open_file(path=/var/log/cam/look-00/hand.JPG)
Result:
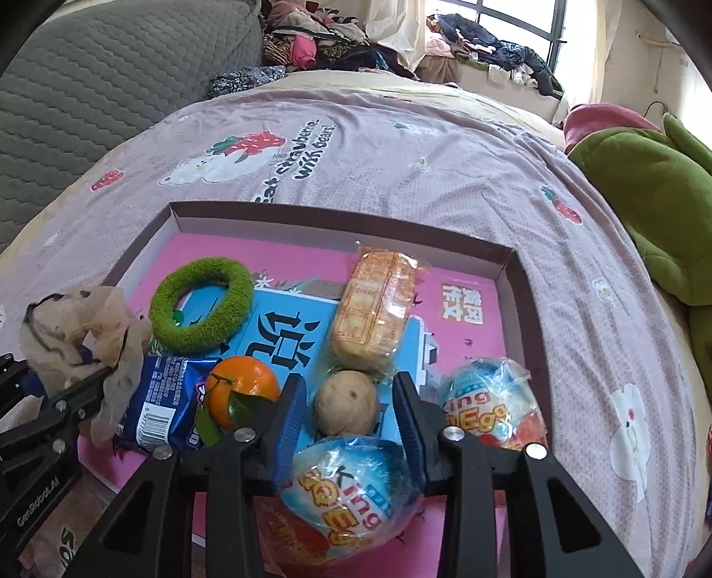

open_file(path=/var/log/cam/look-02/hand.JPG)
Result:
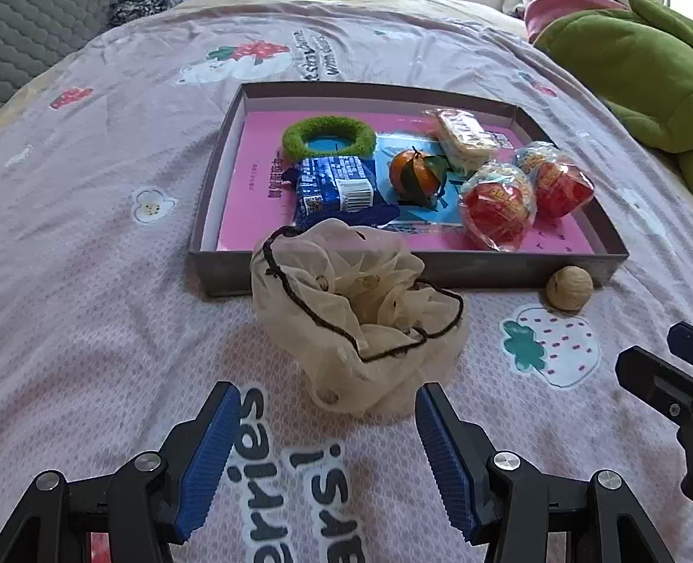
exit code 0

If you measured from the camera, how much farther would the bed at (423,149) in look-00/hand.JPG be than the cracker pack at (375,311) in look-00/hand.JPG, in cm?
20.6cm.
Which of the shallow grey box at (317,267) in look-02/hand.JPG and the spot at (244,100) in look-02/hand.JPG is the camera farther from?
The spot at (244,100) in look-02/hand.JPG.
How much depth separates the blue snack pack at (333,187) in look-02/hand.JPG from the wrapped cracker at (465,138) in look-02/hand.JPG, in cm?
5.7cm.
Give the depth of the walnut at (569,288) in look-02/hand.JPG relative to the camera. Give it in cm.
20.0cm.
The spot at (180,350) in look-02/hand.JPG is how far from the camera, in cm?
17.1cm.
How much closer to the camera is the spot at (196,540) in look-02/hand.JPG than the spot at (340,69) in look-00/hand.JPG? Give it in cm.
109.6cm.
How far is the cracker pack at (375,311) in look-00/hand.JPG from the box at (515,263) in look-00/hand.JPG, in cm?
11.9cm.
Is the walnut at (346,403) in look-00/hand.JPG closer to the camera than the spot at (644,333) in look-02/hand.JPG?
Yep.
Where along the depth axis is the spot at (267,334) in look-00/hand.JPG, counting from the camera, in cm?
16.4cm.
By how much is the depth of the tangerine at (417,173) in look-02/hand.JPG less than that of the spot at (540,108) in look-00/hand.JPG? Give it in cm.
149.3cm.
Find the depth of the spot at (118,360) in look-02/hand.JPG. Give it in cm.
15.9cm.
